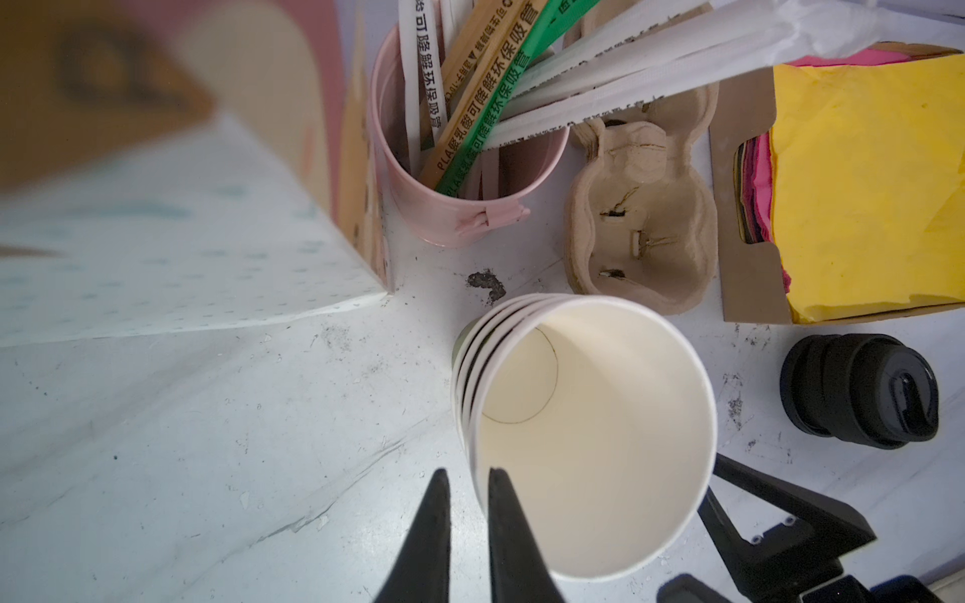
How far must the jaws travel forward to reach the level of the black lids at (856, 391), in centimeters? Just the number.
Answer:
14.8
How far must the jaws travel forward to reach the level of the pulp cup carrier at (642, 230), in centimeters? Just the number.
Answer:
20.6
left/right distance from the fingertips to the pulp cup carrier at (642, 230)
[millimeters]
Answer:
right by 141
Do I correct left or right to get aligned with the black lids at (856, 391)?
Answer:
right
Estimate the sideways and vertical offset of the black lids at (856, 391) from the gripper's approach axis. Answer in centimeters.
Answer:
right by 31.3, down by 9.9
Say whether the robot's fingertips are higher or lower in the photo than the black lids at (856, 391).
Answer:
lower
